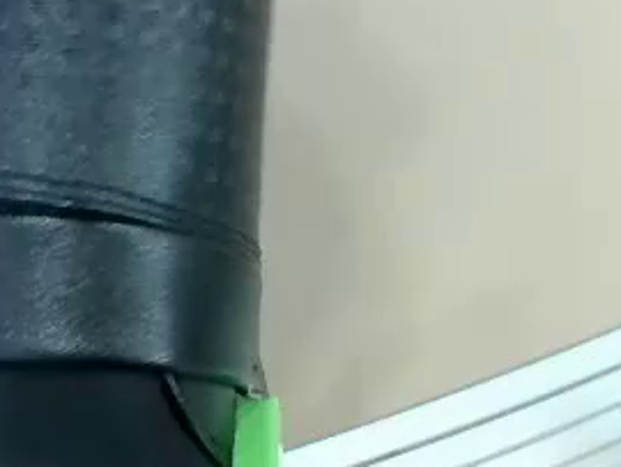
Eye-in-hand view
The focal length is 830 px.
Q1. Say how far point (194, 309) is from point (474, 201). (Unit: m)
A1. around 0.246 meters

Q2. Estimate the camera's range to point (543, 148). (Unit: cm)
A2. around 34.7 centimeters

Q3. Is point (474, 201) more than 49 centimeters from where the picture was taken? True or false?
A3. false

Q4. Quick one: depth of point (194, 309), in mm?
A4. around 117 millimeters

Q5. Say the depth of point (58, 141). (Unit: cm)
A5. around 10.7 centimeters

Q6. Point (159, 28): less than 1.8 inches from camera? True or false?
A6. false

